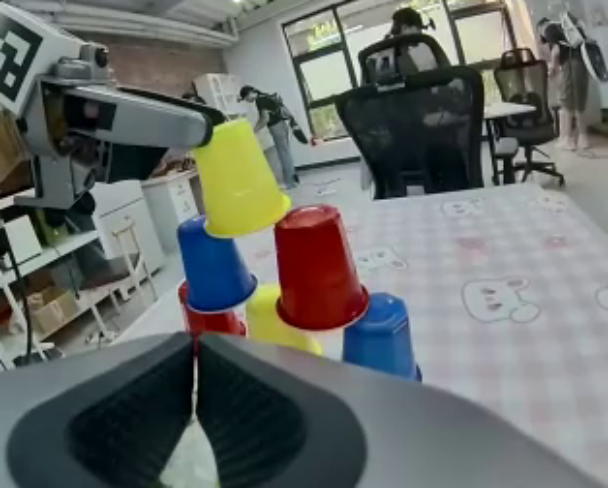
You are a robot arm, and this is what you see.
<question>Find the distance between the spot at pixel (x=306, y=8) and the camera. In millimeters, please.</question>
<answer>3743 millimeters</answer>
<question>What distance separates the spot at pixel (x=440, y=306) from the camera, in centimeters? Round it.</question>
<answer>34 centimeters</answer>
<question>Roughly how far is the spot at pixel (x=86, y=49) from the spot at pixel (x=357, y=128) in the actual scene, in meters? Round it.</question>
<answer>1.05 meters</answer>
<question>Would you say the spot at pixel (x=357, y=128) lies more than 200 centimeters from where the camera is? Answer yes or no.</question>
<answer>No</answer>
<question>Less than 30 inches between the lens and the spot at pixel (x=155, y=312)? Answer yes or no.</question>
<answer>Yes</answer>
